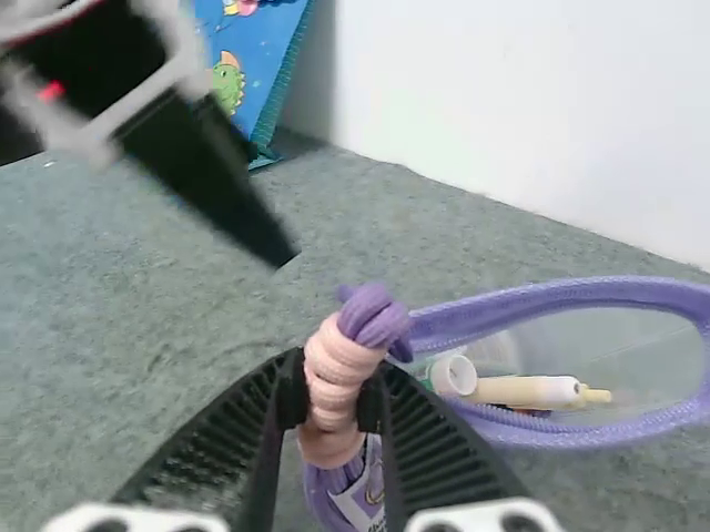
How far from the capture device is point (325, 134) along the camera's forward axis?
0.65 meters

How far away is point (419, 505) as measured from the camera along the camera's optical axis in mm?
79

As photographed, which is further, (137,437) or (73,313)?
(73,313)

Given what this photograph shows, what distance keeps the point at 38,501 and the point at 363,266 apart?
10.93 inches

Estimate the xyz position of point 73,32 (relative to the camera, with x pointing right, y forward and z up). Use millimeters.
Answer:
(-70, 120, 56)

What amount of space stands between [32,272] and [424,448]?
0.45 meters

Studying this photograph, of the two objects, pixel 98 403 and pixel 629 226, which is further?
pixel 629 226

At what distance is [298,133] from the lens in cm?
66.2

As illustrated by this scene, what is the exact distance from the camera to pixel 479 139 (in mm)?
532

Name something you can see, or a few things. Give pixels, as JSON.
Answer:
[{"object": "purple band", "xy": [577, 293]}]

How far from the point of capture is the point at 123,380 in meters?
0.35

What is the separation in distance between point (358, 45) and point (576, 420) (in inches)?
17.41

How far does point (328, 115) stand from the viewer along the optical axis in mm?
630

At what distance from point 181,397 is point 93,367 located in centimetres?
7.3

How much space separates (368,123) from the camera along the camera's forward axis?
60.1 centimetres

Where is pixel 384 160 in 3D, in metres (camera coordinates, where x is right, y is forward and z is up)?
(0.022, 0.609, 0.130)

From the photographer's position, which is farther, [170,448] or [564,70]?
[564,70]

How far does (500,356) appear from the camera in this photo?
1.206 feet
